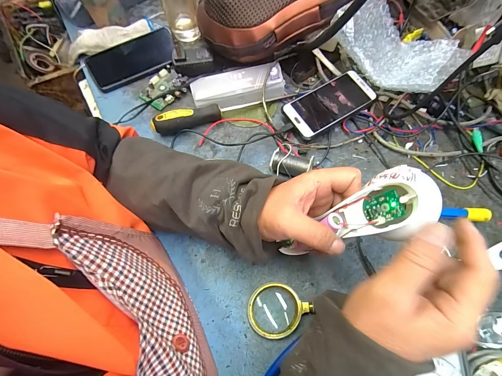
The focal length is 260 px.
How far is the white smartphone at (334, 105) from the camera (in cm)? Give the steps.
Opposite edges: (293, 124), (367, 84)
Real span parallel to the image plane: about 14.4 cm
Span in pixels = sqrt((367 - 293)^2 + (124 - 84)^2) = 84 px
Depth = focal length * real span / span in pixels = 260 * 14.4 / 84 = 44.6 cm
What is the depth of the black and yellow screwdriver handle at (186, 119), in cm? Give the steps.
Opposite edges: (154, 128), (219, 107)
Real span parallel to the image plane: about 11.1 cm
Span in pixels = sqrt((219 - 154)^2 + (128 - 107)^2) = 68 px
Depth = focal length * real span / span in pixels = 260 * 11.1 / 68 = 42.4 cm
